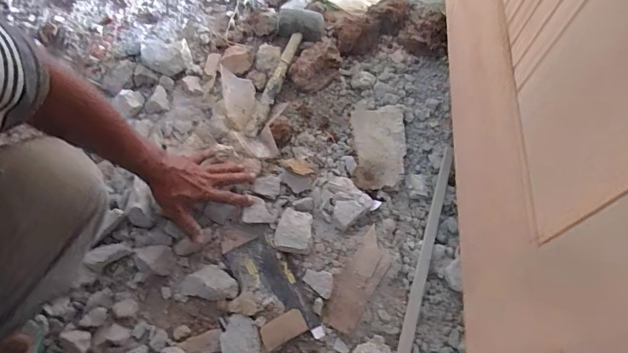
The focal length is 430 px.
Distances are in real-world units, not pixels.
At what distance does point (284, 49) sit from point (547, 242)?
2.053 feet

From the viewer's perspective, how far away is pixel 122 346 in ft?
2.045

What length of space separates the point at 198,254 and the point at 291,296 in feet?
0.543

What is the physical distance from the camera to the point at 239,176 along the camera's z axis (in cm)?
71.6

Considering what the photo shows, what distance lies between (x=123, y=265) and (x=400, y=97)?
58.7cm

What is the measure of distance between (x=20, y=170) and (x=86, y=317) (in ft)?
0.987

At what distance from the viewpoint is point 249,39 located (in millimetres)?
911

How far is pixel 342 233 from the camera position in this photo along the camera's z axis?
0.705 m

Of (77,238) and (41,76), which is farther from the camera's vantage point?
(77,238)

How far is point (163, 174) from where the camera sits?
0.604 m

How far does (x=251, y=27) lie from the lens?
2.983 feet

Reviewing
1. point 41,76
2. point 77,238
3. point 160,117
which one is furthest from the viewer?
point 160,117

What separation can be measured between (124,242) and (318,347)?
349mm

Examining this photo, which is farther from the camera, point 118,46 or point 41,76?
point 118,46

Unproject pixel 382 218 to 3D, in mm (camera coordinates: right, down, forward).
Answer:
(117, 72, 741)

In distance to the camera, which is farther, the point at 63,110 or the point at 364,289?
the point at 364,289

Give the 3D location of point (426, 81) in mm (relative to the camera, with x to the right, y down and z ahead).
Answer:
(232, -196, 885)

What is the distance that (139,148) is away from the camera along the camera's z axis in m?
0.567

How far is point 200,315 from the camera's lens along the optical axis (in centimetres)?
66.1

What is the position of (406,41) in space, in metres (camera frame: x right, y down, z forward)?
(0.195, -0.283, 0.904)

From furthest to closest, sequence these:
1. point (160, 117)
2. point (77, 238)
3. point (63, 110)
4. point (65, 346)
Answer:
point (160, 117)
point (65, 346)
point (63, 110)
point (77, 238)

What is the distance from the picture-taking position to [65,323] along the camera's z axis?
2.098ft

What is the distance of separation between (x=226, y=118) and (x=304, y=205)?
0.728ft
